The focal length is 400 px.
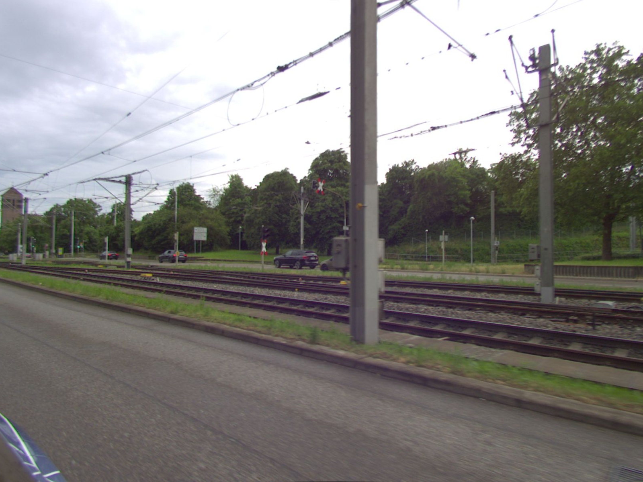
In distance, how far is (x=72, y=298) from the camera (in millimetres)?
12871

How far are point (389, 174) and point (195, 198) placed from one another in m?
38.6

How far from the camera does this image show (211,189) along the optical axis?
7669 cm

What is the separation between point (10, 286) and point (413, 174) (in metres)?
54.1

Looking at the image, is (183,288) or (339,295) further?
(183,288)

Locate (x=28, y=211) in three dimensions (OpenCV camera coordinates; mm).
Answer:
(-32967, -3226, 46508)

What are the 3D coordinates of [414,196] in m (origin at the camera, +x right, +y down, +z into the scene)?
(14.42, -6.75, 61.80)

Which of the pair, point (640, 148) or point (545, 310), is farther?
point (640, 148)

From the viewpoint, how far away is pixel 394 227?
61036mm

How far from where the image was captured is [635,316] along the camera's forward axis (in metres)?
9.30

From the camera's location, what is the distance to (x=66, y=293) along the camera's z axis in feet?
47.3

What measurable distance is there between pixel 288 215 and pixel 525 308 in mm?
50550

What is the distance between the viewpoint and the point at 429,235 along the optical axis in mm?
58198

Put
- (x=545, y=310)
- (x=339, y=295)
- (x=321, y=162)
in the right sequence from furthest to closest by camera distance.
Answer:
(x=321, y=162) > (x=339, y=295) > (x=545, y=310)

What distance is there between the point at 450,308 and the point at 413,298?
3.14m

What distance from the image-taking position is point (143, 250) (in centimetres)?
7161

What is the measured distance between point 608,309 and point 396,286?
8738 millimetres

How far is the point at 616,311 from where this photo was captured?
31.4 ft

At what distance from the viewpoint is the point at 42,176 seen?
31.0m

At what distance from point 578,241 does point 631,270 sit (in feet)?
141

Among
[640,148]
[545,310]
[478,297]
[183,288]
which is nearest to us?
[545,310]

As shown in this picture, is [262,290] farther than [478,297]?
Yes

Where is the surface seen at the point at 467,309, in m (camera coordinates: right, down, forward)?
(3.93, 1.80, 10.66)
